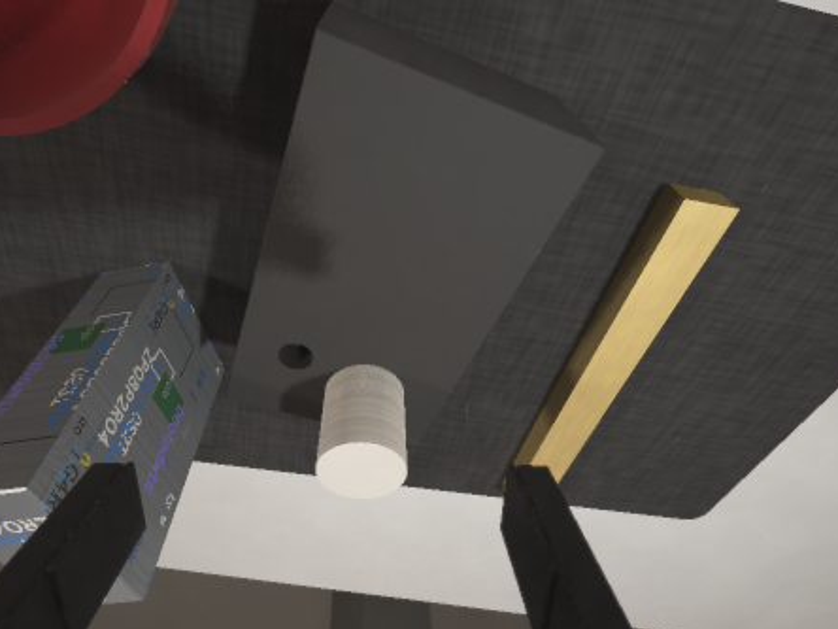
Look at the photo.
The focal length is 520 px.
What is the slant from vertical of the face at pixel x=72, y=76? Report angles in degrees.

approximately 17°

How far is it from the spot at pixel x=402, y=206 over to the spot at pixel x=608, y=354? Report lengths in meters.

approximately 0.168 m

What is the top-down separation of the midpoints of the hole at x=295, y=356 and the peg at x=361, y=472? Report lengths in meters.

approximately 0.038 m

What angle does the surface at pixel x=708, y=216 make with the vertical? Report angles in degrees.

approximately 90°

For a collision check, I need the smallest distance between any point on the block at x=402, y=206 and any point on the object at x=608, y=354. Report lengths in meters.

approximately 0.070 m

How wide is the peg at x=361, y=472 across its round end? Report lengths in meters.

approximately 0.037 m

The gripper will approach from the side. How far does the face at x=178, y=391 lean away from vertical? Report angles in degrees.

approximately 0°

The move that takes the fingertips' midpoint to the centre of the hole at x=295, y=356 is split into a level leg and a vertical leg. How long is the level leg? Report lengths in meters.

approximately 0.068 m

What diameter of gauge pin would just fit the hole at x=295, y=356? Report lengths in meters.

approximately 0.016 m

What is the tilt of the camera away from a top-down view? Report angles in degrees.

approximately 37°

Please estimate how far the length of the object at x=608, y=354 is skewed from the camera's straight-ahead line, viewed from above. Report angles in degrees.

approximately 17°

